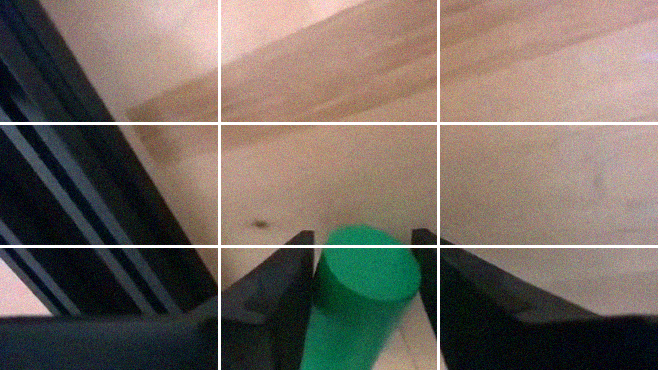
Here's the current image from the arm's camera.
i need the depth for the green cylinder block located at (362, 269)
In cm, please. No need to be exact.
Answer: 9 cm
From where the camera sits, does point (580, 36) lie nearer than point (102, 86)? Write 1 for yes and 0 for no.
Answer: 1
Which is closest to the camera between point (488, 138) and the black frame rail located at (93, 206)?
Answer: Point (488, 138)
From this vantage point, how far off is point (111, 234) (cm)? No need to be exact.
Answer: 11 cm
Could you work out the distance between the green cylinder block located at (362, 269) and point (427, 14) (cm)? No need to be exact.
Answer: 6 cm
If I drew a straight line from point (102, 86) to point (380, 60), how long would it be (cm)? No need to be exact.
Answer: 9 cm
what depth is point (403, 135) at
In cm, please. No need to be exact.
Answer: 8 cm
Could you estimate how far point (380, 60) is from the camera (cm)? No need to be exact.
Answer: 7 cm
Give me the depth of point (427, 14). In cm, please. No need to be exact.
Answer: 7 cm
